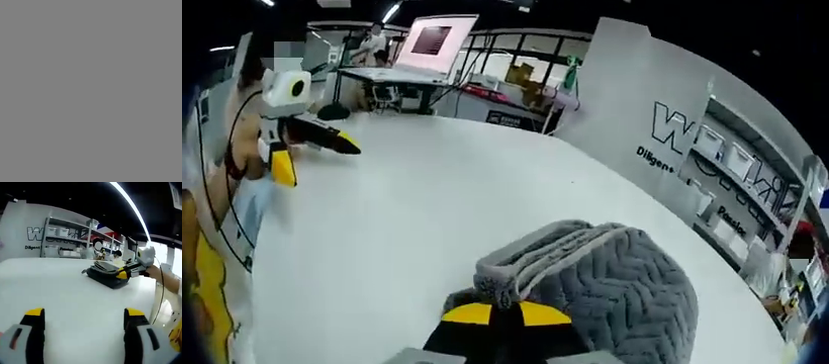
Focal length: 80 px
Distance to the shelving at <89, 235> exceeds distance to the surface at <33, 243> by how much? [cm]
74.5 cm
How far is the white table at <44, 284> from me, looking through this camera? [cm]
26.4 cm
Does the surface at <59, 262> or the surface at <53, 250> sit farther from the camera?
the surface at <53, 250>
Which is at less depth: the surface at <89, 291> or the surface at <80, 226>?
the surface at <89, 291>
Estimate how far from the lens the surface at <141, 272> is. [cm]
28.8 cm
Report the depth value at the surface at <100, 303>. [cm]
21.4 cm
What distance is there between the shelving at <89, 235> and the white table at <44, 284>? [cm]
289.6 cm
